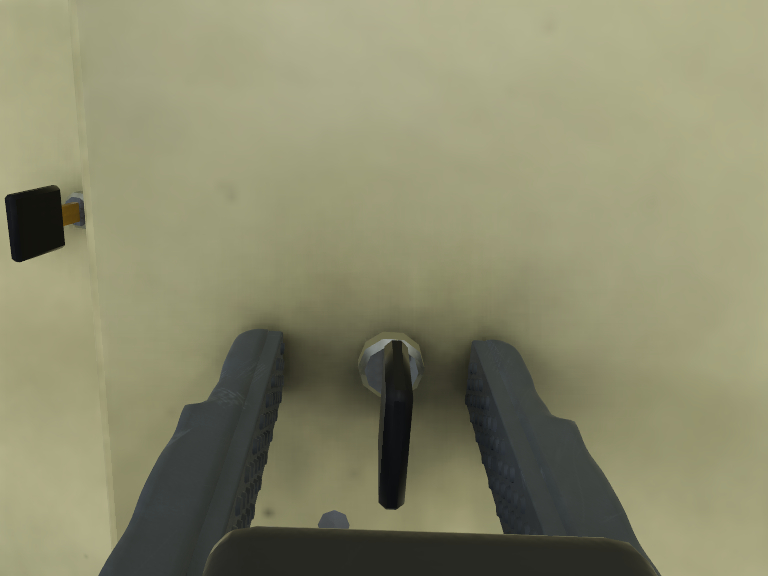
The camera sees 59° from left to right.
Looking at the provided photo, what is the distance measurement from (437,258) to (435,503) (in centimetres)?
6.8

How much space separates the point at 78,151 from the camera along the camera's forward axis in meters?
0.287

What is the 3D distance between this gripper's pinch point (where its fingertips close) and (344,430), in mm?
20

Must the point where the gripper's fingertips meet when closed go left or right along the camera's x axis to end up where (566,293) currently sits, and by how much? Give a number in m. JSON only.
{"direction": "right", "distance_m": 0.045}

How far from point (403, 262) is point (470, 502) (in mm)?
69

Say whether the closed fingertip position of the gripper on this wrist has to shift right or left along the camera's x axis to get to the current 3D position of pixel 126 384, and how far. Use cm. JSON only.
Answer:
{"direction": "left", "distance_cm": 6.2}

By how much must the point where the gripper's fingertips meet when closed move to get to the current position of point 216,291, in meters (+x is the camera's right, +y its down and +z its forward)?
(-0.038, -0.018, -0.006)

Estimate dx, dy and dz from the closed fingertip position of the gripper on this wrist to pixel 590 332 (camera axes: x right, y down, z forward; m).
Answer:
(0.052, -0.008, -0.002)

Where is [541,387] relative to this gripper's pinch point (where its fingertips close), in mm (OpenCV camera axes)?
(41, 6, 3)

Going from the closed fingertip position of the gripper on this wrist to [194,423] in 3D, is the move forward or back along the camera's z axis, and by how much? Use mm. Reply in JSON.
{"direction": "back", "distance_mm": 47}

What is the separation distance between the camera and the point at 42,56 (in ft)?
0.915

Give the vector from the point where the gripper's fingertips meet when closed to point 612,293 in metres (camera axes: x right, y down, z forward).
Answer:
(0.056, -0.018, -0.005)

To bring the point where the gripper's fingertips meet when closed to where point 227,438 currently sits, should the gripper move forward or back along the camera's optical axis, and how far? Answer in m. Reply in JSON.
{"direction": "back", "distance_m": 0.051}

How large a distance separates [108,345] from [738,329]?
153 mm

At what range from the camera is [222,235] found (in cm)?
15.7

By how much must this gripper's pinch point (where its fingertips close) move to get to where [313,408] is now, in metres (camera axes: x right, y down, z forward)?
(-0.016, 0.011, 0.004)

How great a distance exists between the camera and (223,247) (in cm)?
15.8

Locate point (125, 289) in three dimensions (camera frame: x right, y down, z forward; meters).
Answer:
(-0.061, 0.000, 0.161)

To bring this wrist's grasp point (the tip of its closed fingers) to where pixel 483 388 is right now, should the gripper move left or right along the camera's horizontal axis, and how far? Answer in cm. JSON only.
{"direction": "right", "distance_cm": 2.4}

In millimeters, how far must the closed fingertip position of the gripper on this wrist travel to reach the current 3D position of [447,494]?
42
